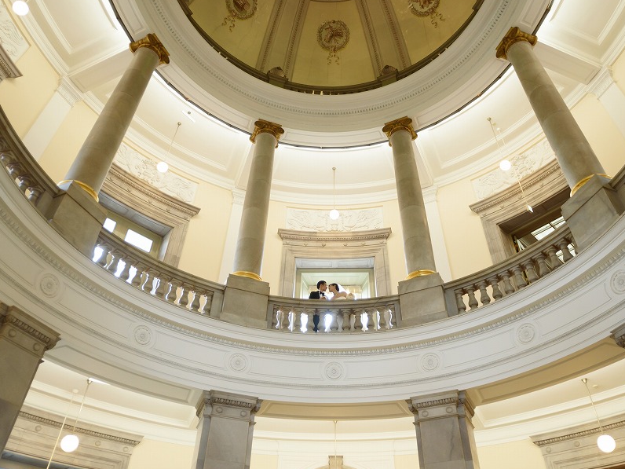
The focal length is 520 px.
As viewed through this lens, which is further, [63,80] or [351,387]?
[63,80]

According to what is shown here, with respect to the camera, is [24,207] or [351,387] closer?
[24,207]

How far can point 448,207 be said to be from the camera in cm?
1388

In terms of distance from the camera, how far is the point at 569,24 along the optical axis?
453 inches

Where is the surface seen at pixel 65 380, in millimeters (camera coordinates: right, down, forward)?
(-4347, 2548, 9437)

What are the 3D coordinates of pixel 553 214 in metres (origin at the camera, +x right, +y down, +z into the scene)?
(5.70, -0.50, 12.24)

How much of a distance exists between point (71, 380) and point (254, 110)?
24.6 feet

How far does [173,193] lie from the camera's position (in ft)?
44.8

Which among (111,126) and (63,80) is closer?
(111,126)

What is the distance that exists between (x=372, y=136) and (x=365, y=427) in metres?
7.15

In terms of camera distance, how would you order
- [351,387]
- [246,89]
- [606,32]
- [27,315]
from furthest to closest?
[246,89] → [606,32] → [351,387] → [27,315]

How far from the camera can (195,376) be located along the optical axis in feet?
25.7

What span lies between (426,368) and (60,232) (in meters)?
5.63

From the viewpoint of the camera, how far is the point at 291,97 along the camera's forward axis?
13.8 meters

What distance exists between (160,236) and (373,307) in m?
6.49

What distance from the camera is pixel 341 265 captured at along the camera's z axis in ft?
46.0

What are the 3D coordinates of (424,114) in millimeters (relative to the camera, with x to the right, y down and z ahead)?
(2857, -3081, 13058)

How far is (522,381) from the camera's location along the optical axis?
25.1 ft

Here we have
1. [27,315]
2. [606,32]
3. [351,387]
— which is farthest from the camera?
[606,32]

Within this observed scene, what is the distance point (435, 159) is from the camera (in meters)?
14.3

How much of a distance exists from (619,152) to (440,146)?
4.61 m

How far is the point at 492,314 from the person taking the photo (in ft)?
25.9

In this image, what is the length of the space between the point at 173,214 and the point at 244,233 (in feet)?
12.6
